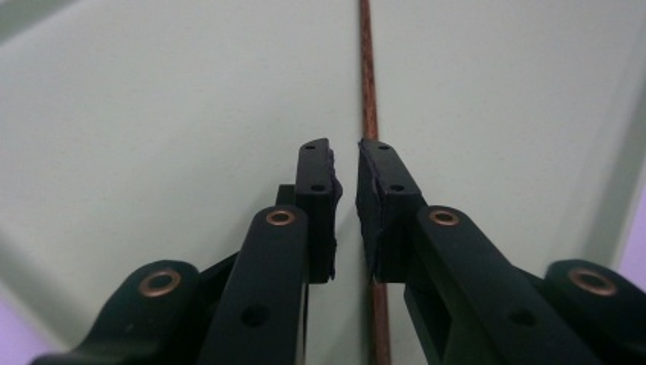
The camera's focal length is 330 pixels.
The surface at column 450, row 242 and the chopstick seen at column 369, row 78: which is further from the camera?
The chopstick seen at column 369, row 78
Tell me which of the surface at column 418, row 61 and the surface at column 311, row 341 sits nearer to the lens.
The surface at column 311, row 341
Now determine: the surface at column 360, row 57 or the surface at column 436, row 206, which is farther from the camera?
The surface at column 360, row 57
130 mm — is the surface at column 354, row 22 closer than that to the camera? True or false?
False
Next, the distance between the chopstick seen at column 369, row 78 and the surface at column 418, row 61. Use mm.
Approximately 31 mm
